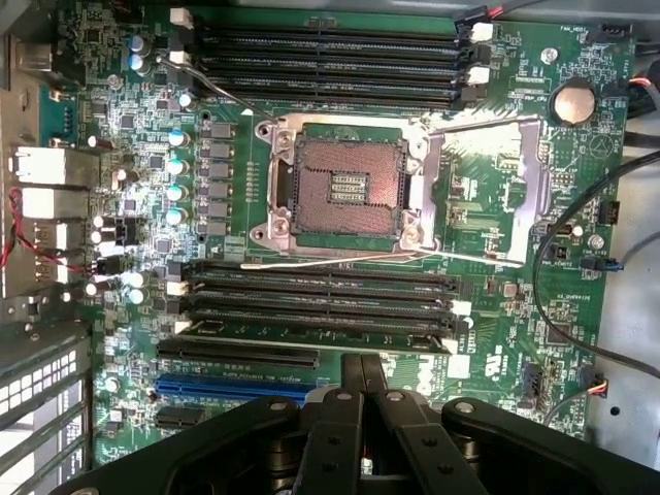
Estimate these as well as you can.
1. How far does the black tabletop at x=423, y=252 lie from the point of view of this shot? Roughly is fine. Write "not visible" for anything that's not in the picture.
not visible
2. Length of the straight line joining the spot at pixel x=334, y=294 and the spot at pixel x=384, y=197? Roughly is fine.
6 centimeters
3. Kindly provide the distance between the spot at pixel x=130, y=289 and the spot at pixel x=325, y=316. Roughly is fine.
11 centimeters
